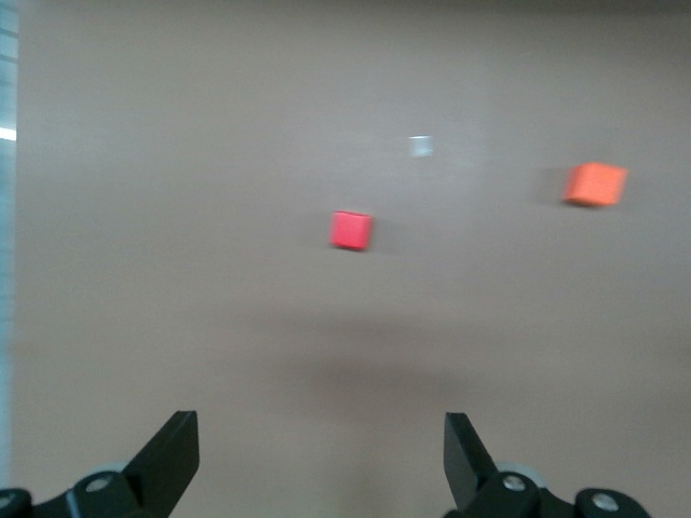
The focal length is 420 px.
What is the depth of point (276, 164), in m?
0.644
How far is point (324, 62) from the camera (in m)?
0.620
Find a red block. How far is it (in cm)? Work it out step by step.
Pixel: (351, 227)
Edge pixels: (332, 227), (369, 233)
Span in the image = sqrt((369 - 332)^2 + (233 - 227)^2) = 37 px
Actual span ≈ 5.4 cm
Depth = focal length * actual span / span in the image = 420 * 5.4 / 37 = 61.3 cm
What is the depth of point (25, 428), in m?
0.741
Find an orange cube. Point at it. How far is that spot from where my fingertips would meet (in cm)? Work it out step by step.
Where the fingertips would meet: at (322, 421), depth ≈ 16.4 cm
Orange cube: at (596, 183), depth ≈ 55.7 cm
Forward = object depth - fingertip depth = 55.7 - 16.4 = 39.3 cm
Right of the fingertips ≈ 34.2 cm
Down from the fingertips ≈ -16.9 cm
Total distance = sqrt(forward^2 + right^2 + down^2) = sqrt(39.3^2 + 34.2^2 + (-16.9)^2) = 54.8 cm
